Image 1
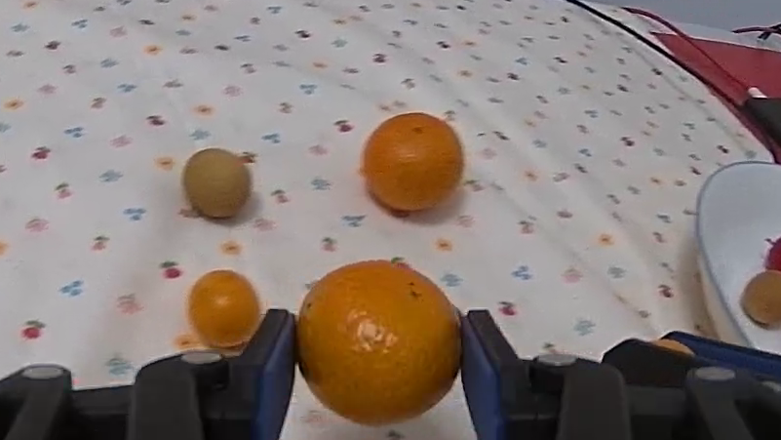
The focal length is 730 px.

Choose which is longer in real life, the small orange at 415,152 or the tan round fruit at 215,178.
small orange
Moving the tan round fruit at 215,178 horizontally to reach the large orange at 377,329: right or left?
right
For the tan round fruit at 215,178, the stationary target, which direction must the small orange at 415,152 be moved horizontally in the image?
left
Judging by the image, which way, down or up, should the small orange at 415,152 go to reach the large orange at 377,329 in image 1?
down
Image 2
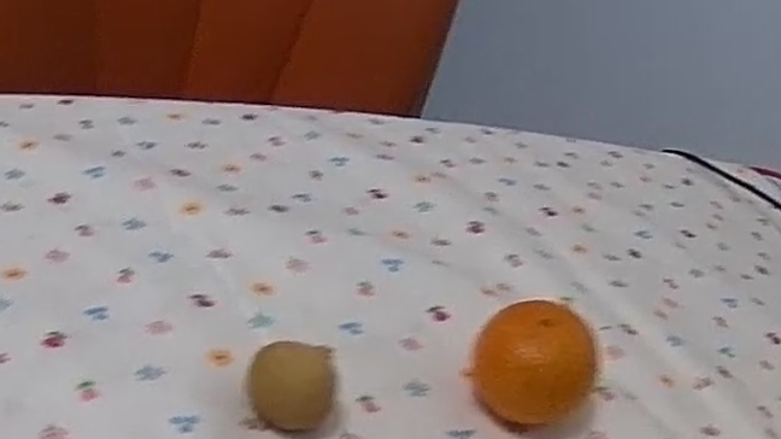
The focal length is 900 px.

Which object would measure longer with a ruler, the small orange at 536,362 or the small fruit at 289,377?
small orange
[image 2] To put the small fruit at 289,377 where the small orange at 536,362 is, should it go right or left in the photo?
right
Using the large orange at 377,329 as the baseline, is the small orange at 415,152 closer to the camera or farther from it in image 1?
farther
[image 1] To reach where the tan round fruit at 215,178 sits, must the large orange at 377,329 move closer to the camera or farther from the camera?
farther
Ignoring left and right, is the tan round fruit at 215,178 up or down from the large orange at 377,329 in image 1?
up
